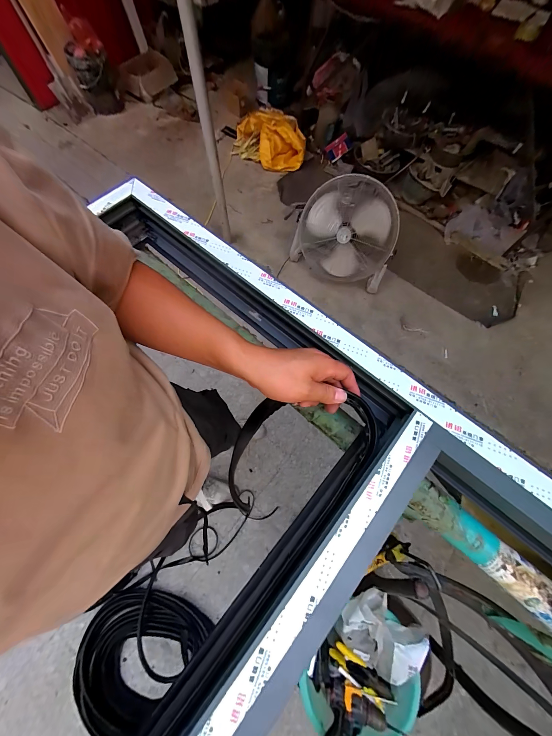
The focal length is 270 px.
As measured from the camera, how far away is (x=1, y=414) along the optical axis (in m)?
0.168

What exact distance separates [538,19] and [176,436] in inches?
106.85

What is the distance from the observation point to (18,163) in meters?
0.178

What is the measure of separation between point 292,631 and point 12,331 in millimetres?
344

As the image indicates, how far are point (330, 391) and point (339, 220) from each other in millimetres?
1411

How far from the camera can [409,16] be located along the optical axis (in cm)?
135.8

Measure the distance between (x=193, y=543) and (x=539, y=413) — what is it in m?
2.089

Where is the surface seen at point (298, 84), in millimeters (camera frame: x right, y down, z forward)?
(149, -1840, 1734)

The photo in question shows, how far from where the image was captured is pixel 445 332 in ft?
5.160

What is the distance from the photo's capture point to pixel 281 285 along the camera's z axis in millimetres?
404

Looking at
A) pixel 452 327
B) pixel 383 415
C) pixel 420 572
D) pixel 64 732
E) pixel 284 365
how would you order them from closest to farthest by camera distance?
1. pixel 284 365
2. pixel 383 415
3. pixel 420 572
4. pixel 64 732
5. pixel 452 327

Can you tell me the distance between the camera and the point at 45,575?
8.89 inches

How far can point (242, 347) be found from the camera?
0.337 m

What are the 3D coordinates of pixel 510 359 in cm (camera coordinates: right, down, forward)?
(131.7, -4.8, 150.4)

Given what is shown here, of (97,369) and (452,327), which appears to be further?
(452,327)

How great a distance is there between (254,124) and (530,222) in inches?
79.16

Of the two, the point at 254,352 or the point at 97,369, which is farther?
the point at 254,352

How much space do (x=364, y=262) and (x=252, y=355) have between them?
4.901 ft

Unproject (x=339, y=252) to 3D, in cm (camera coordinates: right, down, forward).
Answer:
(37.6, -68.4, 158.5)

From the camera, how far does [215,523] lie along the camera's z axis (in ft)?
4.142

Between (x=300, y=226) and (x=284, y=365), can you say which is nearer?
(x=284, y=365)

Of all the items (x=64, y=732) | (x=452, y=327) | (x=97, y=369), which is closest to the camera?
(x=97, y=369)

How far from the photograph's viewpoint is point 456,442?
328 millimetres
